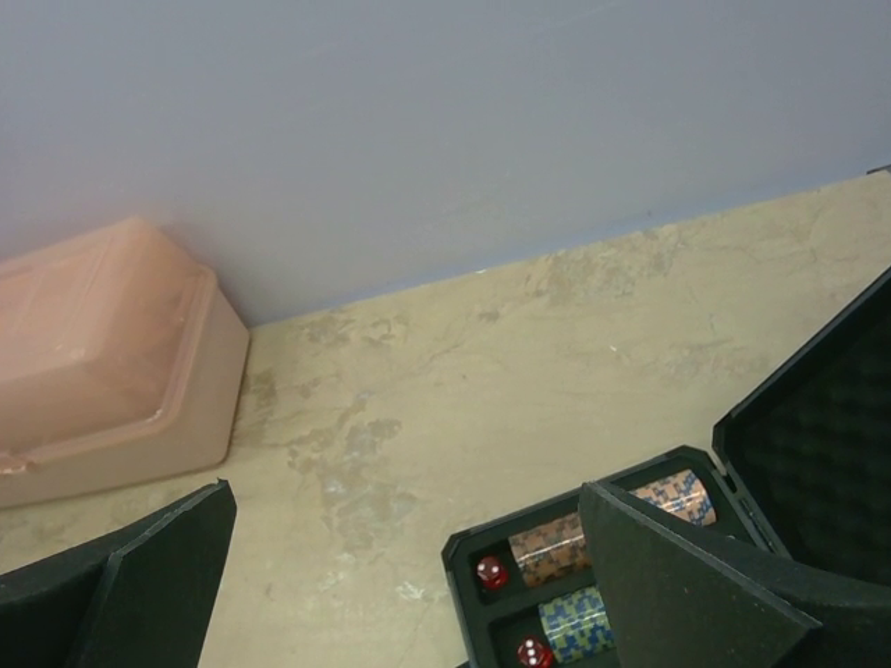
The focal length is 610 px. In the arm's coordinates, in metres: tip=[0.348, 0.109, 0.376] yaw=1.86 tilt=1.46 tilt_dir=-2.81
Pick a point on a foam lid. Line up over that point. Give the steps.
Foam lid: pixel (887, 446)
Going straight down, the gripper lands: below the picture
Gap right in the picture ≈ 0.198 m
Gap up in the picture ≈ 0.109 m
Picture right, in the arm's axes = (cos(yaw), sin(yaw)) = (cos(1.86), sin(1.86)) = (-0.285, 0.958)
Picture up, in the arm's axes = (-sin(yaw), cos(yaw)) = (-0.958, -0.285)
Move = gap right × picture right + gap up × picture up = 0.198 × (-0.285, 0.958) + 0.109 × (-0.958, -0.285) = (-0.161, 0.159) m
Target = tip + move = (0.348, 0.109) + (-0.161, 0.159) = (0.187, 0.268) m
Length of the move = √((-0.161)² + 0.159²) = 0.226 m
Lined up already (within 0.02 m)? 0.226 ≥ 0.02, so no
